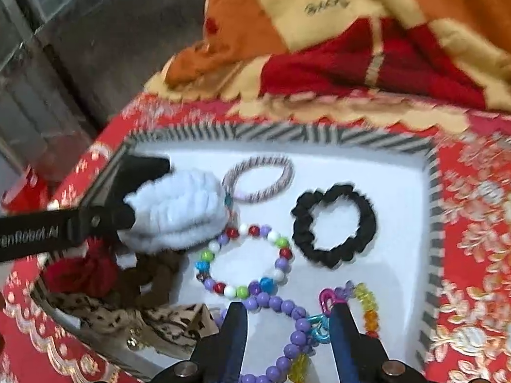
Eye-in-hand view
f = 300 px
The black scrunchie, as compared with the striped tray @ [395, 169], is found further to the left in the image.
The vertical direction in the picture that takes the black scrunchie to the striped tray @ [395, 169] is up.
